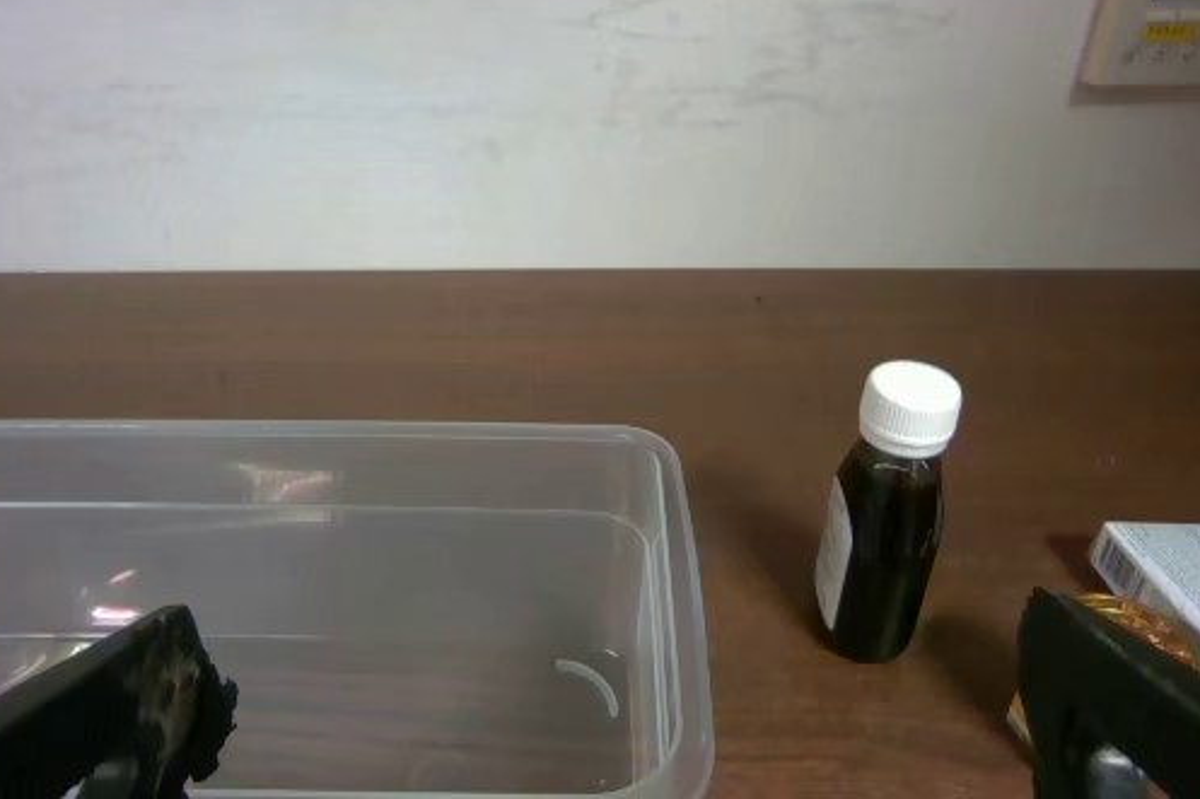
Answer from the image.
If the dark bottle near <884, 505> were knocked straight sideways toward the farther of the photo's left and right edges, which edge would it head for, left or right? left
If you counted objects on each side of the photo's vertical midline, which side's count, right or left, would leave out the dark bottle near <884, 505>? left
